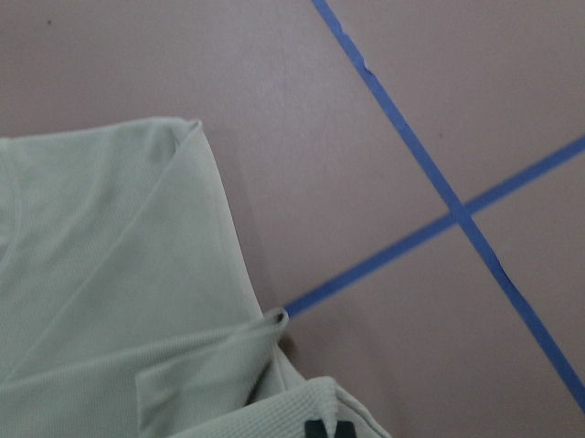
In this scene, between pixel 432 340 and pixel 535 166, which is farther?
pixel 535 166

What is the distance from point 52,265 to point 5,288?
0.129 ft

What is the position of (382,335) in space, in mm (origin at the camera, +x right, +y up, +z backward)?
(61, -80, -288)

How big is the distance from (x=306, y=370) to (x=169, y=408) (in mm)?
94

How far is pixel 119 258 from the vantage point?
31.4cm

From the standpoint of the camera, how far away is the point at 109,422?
28.4 centimetres

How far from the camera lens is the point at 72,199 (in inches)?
13.08

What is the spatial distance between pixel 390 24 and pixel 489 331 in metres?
0.251

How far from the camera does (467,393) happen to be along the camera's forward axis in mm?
275

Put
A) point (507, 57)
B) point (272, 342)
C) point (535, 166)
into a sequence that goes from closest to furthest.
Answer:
point (272, 342) → point (535, 166) → point (507, 57)

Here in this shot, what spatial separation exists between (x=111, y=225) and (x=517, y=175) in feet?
1.003

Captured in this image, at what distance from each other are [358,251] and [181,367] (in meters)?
0.145

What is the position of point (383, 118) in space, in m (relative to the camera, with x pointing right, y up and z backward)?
(0.070, 0.077, -0.328)

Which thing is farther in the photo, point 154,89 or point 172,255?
point 154,89

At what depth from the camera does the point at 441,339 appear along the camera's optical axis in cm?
28.5

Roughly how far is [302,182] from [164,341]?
15.1 centimetres

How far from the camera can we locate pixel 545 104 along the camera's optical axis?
0.320 metres

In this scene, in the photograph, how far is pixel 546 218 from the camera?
299 mm

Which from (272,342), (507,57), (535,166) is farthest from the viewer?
(507,57)

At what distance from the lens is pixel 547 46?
0.332 metres

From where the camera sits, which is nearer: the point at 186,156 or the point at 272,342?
the point at 272,342

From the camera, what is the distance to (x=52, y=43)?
37.2 centimetres

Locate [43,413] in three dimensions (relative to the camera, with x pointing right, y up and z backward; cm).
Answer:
(-17.3, -13.6, -29.0)
